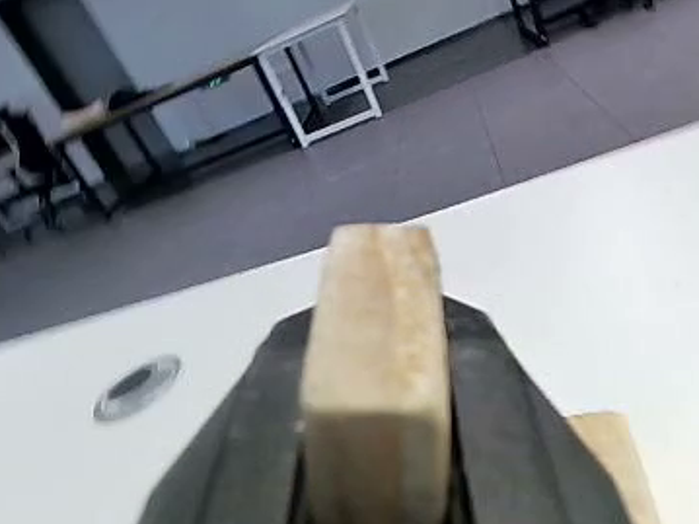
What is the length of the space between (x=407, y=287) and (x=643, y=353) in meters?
0.179

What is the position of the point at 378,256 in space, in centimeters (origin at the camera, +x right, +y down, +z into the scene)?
(0.4, -0.1, 8.0)

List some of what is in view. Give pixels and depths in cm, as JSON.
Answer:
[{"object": "short wooden crossbar", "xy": [372, 355], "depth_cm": 6.6}]

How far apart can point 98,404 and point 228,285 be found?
0.368ft

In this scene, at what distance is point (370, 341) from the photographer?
6.7cm

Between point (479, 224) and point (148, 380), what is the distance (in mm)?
223

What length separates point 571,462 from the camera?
0.197ft

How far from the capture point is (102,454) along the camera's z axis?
0.336 meters

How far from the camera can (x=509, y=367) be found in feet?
0.228

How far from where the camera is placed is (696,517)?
0.527ft

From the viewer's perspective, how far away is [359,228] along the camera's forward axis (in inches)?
3.36

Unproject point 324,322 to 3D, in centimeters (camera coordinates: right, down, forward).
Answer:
(-0.3, 0.7, 7.1)

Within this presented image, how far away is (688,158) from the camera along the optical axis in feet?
1.005

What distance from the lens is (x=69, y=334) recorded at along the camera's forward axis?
1.632 ft
